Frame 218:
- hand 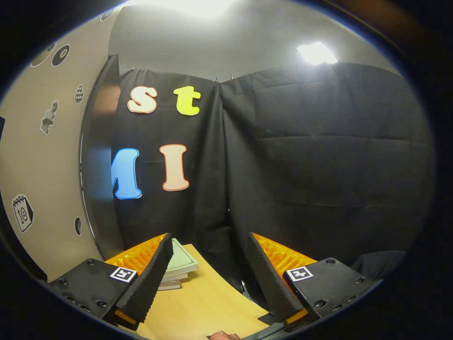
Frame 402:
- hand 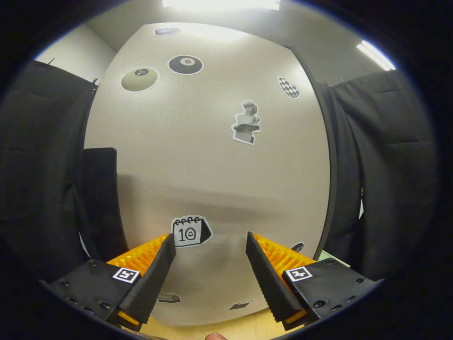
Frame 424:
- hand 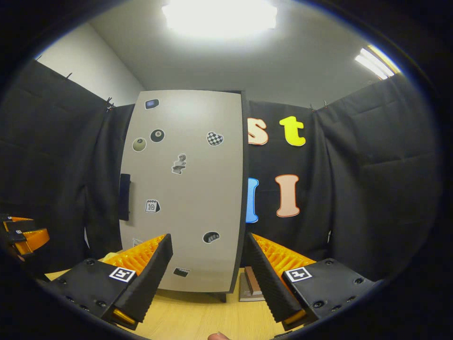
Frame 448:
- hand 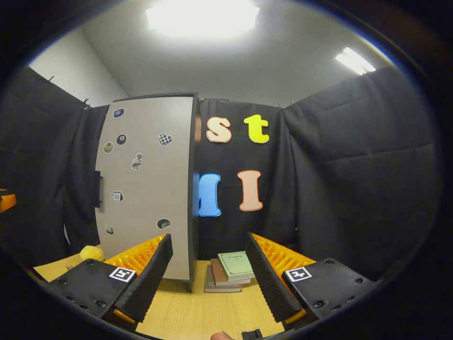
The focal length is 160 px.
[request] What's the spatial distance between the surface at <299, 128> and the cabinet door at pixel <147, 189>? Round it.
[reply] 106 cm
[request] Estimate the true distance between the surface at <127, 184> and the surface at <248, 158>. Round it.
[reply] 84 cm
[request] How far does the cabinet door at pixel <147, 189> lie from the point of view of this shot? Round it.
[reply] 35 cm
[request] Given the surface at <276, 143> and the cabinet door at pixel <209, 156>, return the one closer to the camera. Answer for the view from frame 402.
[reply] the cabinet door at pixel <209, 156>
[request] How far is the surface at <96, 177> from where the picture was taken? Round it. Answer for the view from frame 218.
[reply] 29 cm
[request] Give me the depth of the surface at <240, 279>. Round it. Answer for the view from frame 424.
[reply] 53 cm
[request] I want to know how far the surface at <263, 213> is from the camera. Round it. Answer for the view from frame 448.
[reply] 100 cm
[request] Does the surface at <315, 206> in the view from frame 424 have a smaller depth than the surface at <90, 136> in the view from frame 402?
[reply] nope
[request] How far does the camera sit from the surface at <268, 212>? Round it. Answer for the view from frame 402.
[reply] 17 cm
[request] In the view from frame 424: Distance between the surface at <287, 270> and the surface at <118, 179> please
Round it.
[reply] 99 cm
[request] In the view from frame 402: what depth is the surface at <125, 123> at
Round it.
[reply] 11 cm
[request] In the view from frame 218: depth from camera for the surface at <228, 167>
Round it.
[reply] 88 cm
